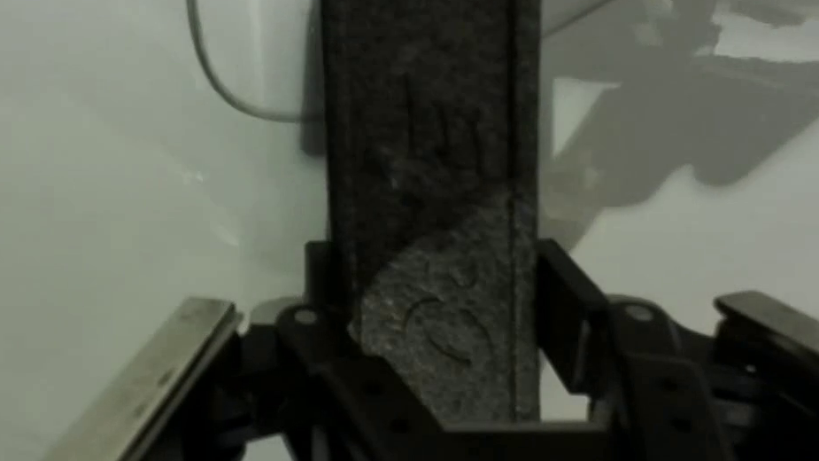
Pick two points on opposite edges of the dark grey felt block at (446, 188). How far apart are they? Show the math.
Real size ≈ 4.9 cm
Opposite edges: (330, 194), (537, 185)
Size in pixels = sqrt((537 - 330)^2 + (194 - 185)^2) = 207 px
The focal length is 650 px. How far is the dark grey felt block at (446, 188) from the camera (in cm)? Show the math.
Depth = focal length * real size / size in pixels = 650 * 4.9 / 207 = 15.4 cm
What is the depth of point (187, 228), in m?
0.200
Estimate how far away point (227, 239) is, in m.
0.201
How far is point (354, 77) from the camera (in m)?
0.151
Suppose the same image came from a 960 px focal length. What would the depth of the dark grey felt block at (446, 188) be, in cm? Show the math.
Depth = focal length * real size / size in pixels = 960 * 4.9 / 207 = 22.7 cm
